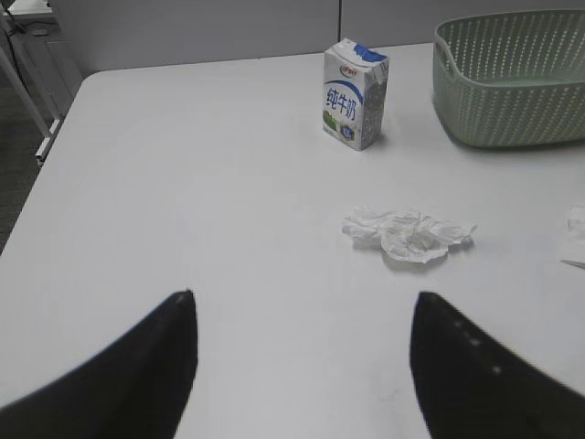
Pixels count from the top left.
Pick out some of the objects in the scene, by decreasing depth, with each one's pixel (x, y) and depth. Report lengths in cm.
green plastic basket: [516, 79]; 60.5 cm
milk carton: [354, 92]; 48.7 cm
crumpled white tissue: [411, 236]; 42.2 cm

